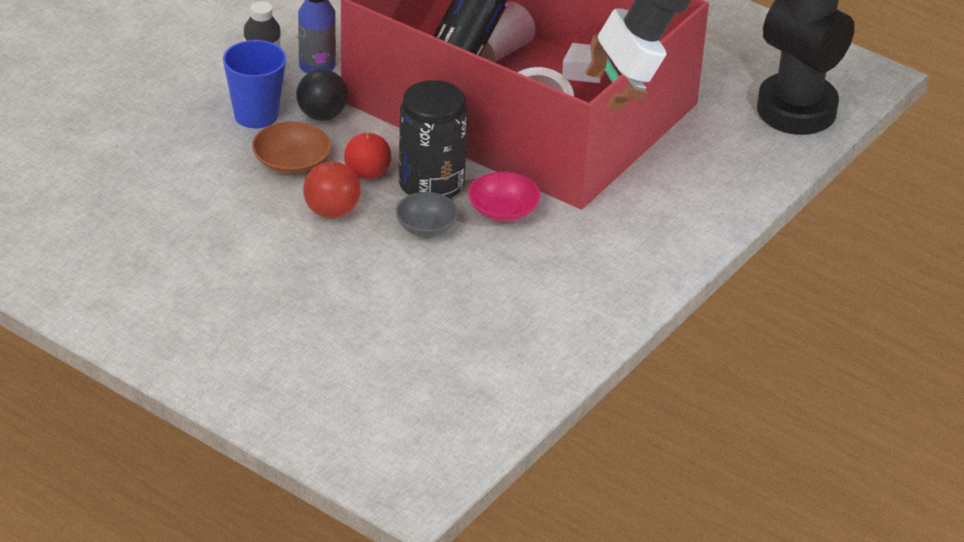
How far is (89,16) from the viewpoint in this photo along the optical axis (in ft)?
11.605

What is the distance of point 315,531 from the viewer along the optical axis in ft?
12.975

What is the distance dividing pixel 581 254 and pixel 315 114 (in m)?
0.437

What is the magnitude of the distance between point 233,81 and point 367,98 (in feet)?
0.629

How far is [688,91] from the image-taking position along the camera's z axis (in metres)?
3.383

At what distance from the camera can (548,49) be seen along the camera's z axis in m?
3.512

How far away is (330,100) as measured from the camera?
3.320 m

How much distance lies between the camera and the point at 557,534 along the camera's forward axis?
397.0 cm

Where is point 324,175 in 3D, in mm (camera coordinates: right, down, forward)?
(-203, -124, 3163)

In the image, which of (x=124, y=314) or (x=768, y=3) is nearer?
(x=124, y=314)

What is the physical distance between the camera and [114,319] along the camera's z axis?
303.4 cm

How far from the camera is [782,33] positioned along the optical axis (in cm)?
331.0

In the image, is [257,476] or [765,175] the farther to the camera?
[257,476]

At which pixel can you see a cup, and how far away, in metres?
[510, 32], 3.450 metres

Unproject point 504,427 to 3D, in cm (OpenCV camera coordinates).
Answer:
(2.6, 18.7, 291.1)

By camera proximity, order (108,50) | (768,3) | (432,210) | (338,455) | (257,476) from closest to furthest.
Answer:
(338,455)
(432,210)
(108,50)
(257,476)
(768,3)

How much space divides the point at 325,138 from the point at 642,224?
17.51 inches

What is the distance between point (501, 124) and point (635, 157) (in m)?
0.202
